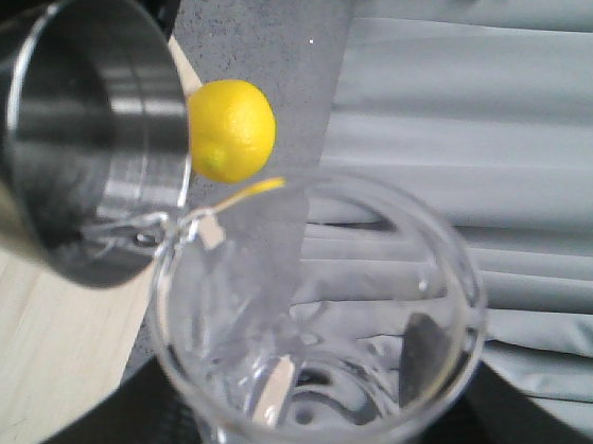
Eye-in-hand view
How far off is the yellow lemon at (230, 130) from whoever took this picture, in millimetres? 327 millimetres.
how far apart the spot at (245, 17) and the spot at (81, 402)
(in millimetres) 352 millimetres.
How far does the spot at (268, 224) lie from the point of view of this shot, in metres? 0.110 metres.
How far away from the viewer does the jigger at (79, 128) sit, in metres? 0.092 metres.
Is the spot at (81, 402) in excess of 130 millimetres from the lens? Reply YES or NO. YES.
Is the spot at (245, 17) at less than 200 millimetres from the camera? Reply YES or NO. NO.
